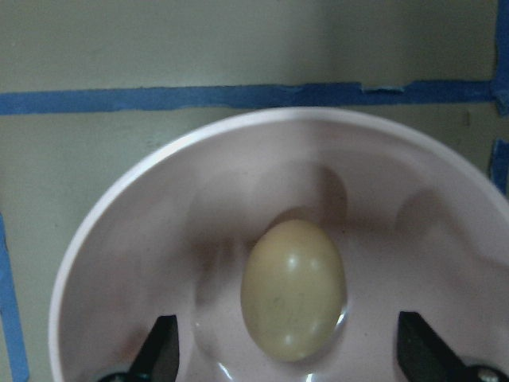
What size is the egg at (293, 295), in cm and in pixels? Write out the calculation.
Physical span ~ 5.7 cm
Edge pixels: (293, 220), (293, 360)
Span in the image = 360 - 220 = 140 px
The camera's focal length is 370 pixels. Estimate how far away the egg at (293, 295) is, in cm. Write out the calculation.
Depth = focal length * physical span / span in the image = 370 * 5.7 / 140 = 15.1 cm
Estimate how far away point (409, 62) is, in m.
0.158
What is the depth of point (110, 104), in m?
0.165
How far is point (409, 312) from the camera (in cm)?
14.4
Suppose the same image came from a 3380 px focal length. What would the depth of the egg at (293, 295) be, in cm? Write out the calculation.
Depth = focal length * physical span / span in the image = 3380 * 5.7 / 140 = 137.6 cm
